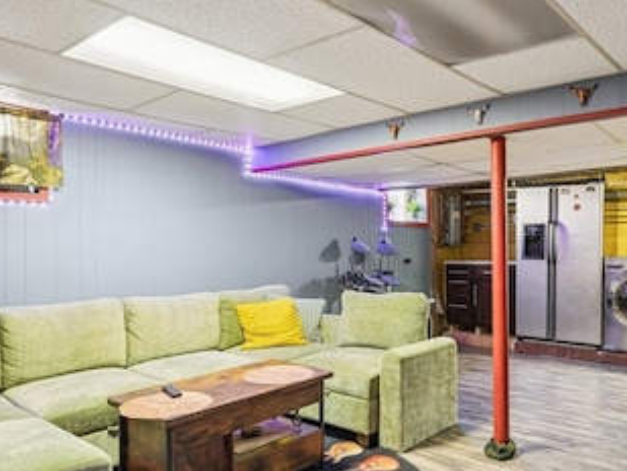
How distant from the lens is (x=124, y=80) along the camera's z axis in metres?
3.03

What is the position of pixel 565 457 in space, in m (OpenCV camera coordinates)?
(1.61, 1.41, 3.15)

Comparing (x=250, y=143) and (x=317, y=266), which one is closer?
(x=250, y=143)

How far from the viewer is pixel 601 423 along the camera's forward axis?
3753 millimetres

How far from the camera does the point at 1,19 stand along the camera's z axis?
2.26 metres

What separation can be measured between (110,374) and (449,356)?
230 centimetres

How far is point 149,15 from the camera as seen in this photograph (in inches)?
85.2

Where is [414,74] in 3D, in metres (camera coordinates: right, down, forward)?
(0.56, -0.85, 2.78)

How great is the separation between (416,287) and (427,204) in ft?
4.01

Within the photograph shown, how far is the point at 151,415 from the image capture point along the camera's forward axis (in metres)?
2.36

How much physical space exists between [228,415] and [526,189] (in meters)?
5.14

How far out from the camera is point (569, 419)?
3866 millimetres

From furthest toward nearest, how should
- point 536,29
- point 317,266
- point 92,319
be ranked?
point 317,266 → point 92,319 → point 536,29

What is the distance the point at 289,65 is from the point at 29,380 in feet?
7.99

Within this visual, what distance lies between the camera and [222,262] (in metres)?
4.88

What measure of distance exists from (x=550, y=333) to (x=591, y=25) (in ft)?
15.9

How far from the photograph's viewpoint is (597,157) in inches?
171

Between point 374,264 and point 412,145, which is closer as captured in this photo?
point 412,145

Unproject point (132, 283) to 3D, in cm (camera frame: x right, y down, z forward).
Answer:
(-141, 39, 426)

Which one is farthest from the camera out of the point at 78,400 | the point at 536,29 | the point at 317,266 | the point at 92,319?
the point at 317,266

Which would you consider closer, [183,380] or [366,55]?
[366,55]

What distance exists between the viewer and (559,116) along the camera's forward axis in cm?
296

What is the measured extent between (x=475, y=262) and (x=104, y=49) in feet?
18.8
